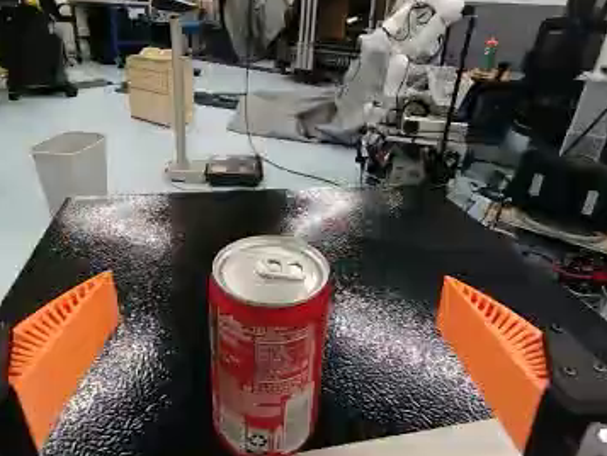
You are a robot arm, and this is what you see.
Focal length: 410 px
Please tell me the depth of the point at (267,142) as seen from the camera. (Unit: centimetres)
about 323 centimetres
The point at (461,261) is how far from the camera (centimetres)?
about 40 centimetres
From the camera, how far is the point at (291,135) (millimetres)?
about 3326 millimetres
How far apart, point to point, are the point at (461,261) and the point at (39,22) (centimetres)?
about 491 centimetres
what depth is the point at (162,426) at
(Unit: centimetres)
about 23 centimetres
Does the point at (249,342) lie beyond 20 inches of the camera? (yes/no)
no
